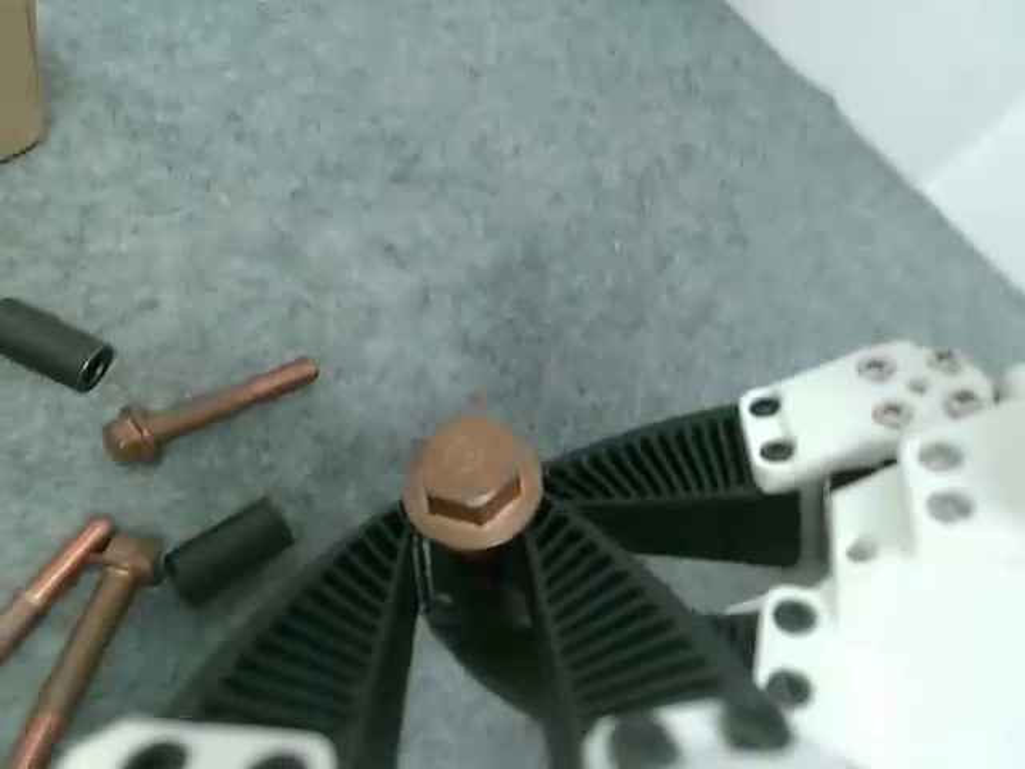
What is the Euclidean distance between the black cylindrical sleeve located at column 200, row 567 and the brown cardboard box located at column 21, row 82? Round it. Measured in 3D, the distance from the black cylindrical sleeve located at column 200, row 567 to the brown cardboard box located at column 21, row 82 is 18 centimetres.
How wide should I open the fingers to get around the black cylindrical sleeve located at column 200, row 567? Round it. In reality, the black cylindrical sleeve located at column 200, row 567 is 2 centimetres wide.
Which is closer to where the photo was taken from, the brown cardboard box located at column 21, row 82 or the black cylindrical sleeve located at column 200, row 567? Depth-wise, of the brown cardboard box located at column 21, row 82 and the black cylindrical sleeve located at column 200, row 567, the nearer is the black cylindrical sleeve.
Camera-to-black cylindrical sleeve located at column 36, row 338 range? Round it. Along the camera's viewing axis, the black cylindrical sleeve located at column 36, row 338 is 23 centimetres out.
